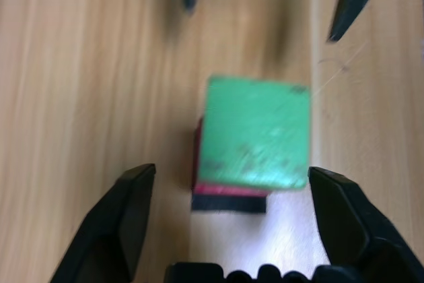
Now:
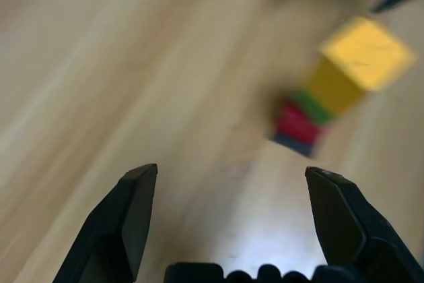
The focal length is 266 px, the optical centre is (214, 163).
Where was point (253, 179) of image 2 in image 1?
out of view
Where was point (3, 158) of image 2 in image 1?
out of view
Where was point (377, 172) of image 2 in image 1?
hidden
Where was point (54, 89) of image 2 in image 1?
out of view
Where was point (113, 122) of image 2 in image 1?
out of view
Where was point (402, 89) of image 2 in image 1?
[349, 59]
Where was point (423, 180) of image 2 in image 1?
[415, 182]
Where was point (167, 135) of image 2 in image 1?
[36, 271]
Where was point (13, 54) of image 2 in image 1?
out of view
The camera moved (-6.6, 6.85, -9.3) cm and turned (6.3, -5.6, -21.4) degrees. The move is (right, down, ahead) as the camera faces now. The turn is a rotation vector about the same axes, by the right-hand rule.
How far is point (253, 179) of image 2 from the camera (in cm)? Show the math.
Same point in image 1: out of view, so can't triangulate
Estimated depth ≈ 25.1 cm
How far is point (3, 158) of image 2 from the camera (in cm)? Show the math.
Same point in image 1: out of view, so can't triangulate
Estimated depth ≈ 24.3 cm
